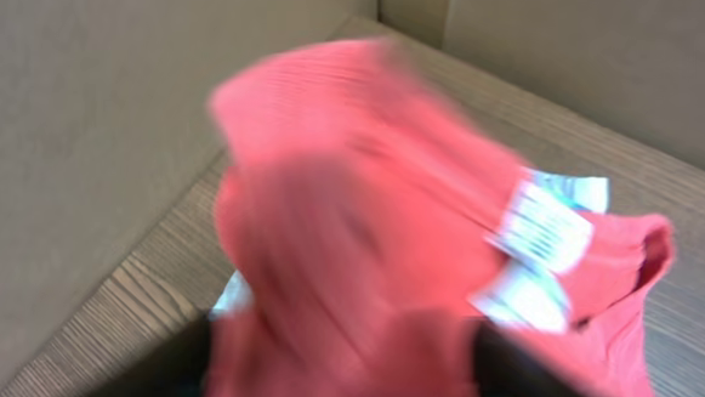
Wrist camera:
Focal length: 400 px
Query: Which has more distance from the camera: pixel <67, 74> or pixel <641, 79>?
1: pixel <67, 74>
2: pixel <641, 79>
Result: 2
Query: Tell me how far it is between pixel <6, 283> and pixel <651, 173>.
1: 234.0cm
2: 114.7cm
3: 56.3cm
4: 477.1cm
Result: 3
Query: How far is pixel <455, 61> away from pixel <67, 74>?
1: 38.0cm
2: 21.9cm
Result: 1
Query: Compute the depth of pixel <651, 173> in camera coordinates.
1: 62.1cm
2: 38.6cm
Result: 2
Query: I want to know how far pixel <467, 113> is from pixel <87, 368>.
1: 71.6cm
2: 26.5cm
3: 43.6cm
4: 16.1cm
Result: 3
Query: How far from the camera would you say pixel <467, 113> is?
1: 89.2cm
2: 388.9cm
3: 42.7cm
4: 186.3cm
Result: 3
